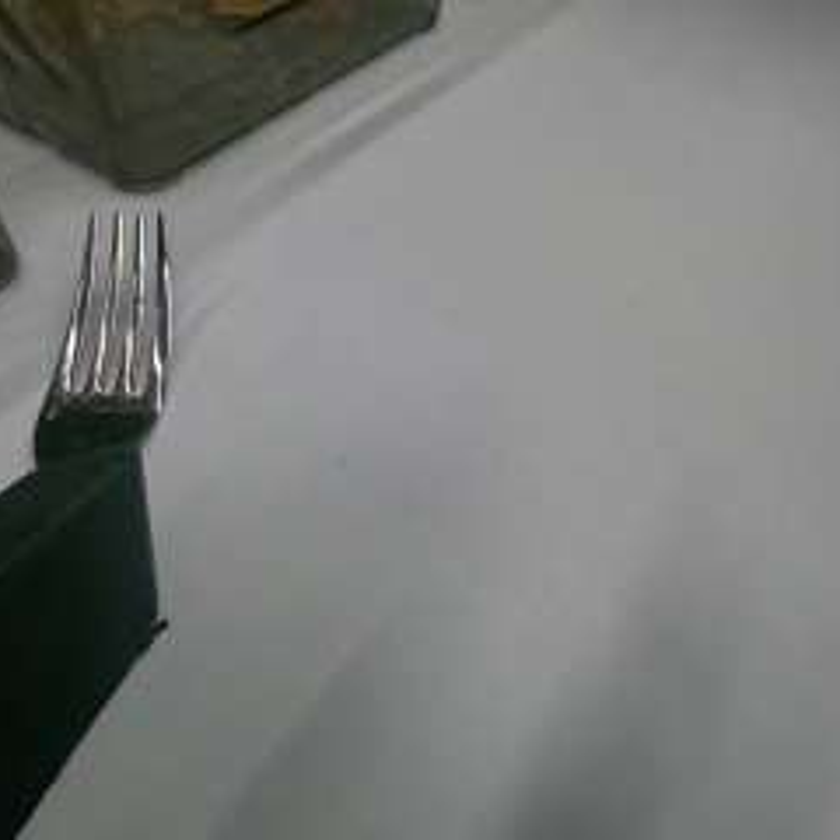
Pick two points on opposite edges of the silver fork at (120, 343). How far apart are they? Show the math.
Physical span ≈ 2.5 cm
Endpoints: (68, 330), (170, 356)
Apparent span = √((170 − 68)² + (356 − 330)²) = 105 px
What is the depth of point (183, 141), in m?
0.205
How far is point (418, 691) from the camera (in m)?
0.126
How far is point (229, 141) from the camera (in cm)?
22.1
